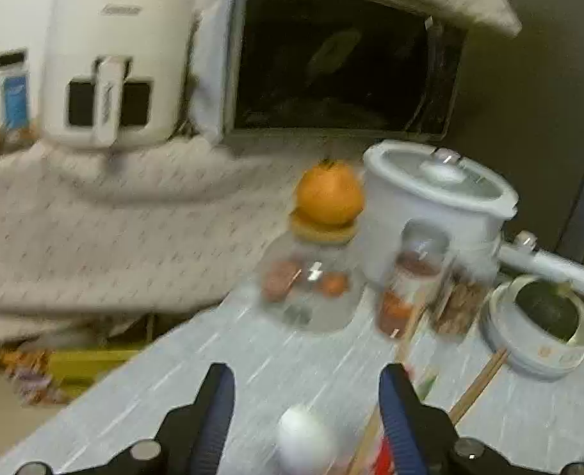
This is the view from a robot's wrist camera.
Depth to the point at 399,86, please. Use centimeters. Maybe 63.1 cm.
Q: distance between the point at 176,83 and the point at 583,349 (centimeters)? Estimated: 70.5 cm.
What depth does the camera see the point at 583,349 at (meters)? About 0.400 m.
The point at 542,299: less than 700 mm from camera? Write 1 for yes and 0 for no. 1
